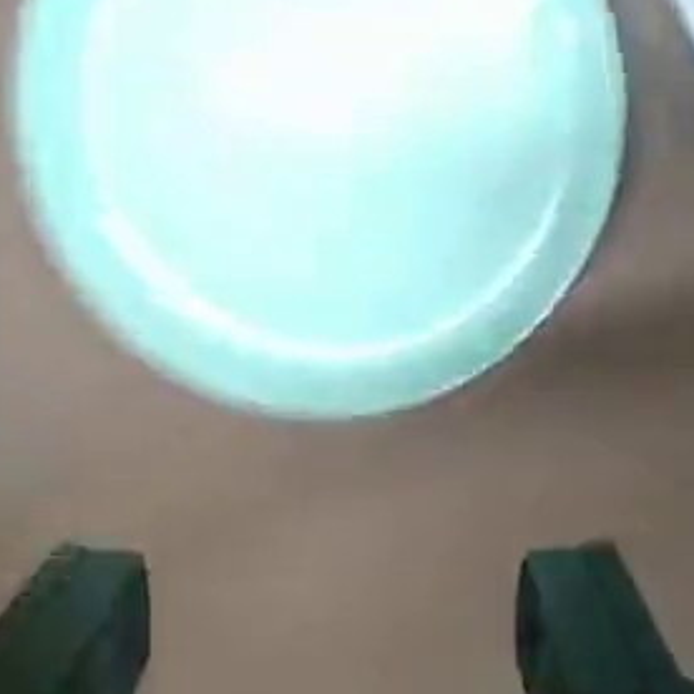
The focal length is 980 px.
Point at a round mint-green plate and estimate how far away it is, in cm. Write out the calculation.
Pixel: (318, 104)
Endpoints: (11, 101), (624, 101)
Size in the image = 624 - 11 = 613 px
Physical size ≈ 19.1 cm
Distance = focal length · physical size / size in the image = 980 · 19.1 / 613 = 30.5 cm
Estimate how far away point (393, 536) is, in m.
0.33
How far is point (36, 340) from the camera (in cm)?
34.2
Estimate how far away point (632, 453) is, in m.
0.31
